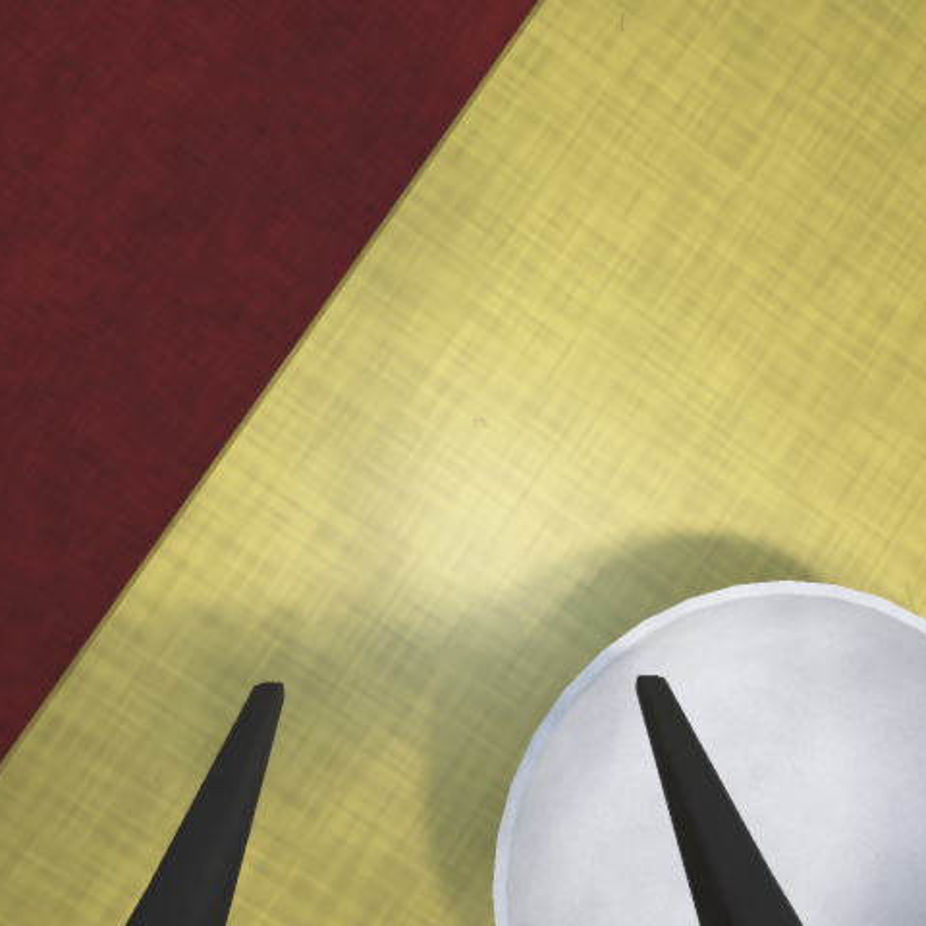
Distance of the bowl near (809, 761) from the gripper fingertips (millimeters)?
113 mm
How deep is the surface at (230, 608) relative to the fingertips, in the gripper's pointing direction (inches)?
1.5 in
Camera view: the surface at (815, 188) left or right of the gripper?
right
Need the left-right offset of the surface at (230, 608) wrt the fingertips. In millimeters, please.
left by 62 mm
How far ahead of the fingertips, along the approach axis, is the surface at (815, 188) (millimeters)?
100 mm
